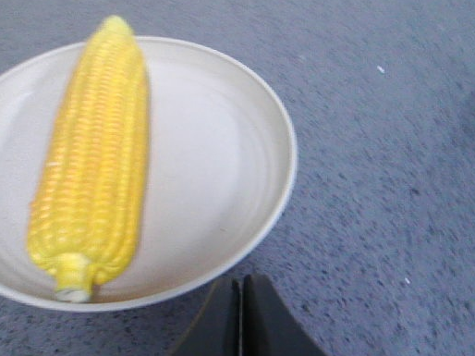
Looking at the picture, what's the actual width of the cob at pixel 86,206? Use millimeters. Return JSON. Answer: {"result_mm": 47}
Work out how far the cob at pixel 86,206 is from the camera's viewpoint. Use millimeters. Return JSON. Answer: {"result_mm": 198}
